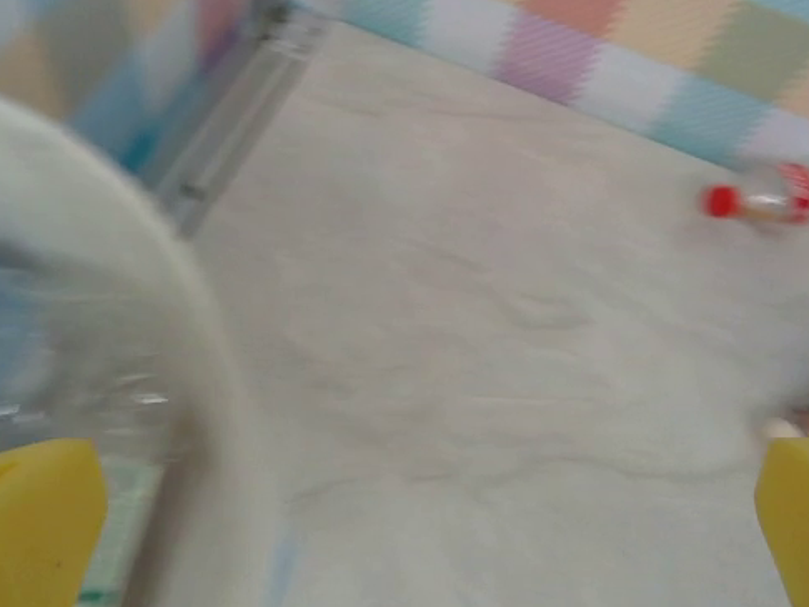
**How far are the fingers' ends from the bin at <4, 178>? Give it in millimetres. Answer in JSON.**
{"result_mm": 191}

